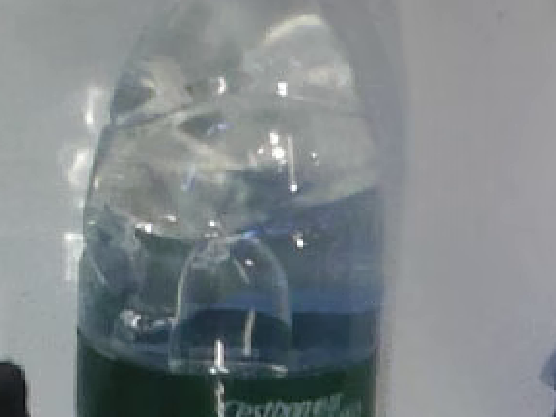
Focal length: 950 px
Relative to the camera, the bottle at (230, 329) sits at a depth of 16.3 centimeters.
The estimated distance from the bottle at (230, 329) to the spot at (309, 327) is 1.4 centimeters.
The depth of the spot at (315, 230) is 16.4 centimeters.
